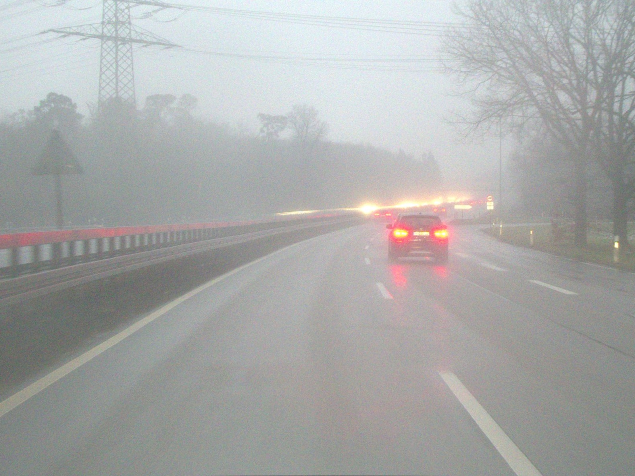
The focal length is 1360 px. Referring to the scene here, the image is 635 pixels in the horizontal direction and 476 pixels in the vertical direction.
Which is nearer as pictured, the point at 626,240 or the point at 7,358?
the point at 7,358

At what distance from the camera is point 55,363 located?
13023 millimetres

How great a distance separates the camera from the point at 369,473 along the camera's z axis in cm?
817

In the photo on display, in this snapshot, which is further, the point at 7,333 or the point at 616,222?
the point at 616,222

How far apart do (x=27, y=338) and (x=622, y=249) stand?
115ft

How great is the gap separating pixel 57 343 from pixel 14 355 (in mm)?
1694

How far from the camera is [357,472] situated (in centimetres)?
835

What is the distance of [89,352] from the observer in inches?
597

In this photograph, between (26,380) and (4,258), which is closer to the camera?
(26,380)

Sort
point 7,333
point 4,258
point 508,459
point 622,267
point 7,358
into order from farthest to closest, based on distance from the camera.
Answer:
point 622,267 > point 4,258 > point 7,333 > point 7,358 > point 508,459

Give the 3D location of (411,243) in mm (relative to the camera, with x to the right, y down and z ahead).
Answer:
(2961, 167, 42700)

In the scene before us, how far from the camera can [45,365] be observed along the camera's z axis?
13518mm

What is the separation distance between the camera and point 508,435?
978 centimetres

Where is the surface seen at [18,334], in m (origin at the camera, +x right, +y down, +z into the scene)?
(-3.41, 1.10, 15.48)

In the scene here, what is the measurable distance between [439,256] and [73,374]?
3067cm

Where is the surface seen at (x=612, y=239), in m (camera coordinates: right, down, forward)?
(10.28, 0.07, 47.50)

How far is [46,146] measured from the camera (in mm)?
22332

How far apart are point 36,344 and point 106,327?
255 cm

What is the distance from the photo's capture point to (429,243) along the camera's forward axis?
42718mm

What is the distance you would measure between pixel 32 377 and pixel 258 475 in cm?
490

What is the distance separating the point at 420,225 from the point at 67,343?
92.6 feet

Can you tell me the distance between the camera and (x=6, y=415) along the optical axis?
33.4ft

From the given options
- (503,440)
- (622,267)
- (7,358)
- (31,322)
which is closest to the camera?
(503,440)
